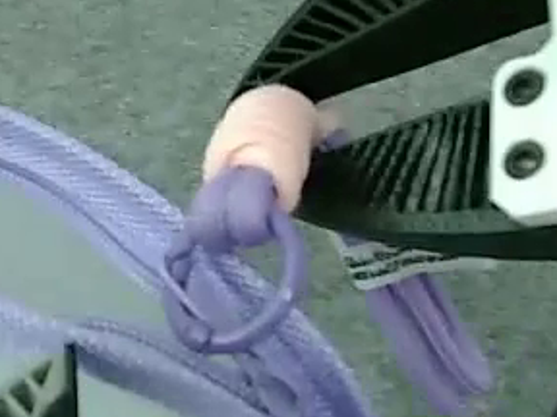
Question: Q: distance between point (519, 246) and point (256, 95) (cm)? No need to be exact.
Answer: 5 cm.

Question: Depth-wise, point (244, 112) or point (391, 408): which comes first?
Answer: Point (244, 112).

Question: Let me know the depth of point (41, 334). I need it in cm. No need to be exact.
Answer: 15 cm.

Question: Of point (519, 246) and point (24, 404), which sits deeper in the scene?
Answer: Point (519, 246).

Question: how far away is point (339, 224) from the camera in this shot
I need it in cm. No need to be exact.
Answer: 15 cm.

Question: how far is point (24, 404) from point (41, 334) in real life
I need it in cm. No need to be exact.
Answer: 4 cm.

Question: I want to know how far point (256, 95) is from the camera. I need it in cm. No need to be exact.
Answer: 16 cm.

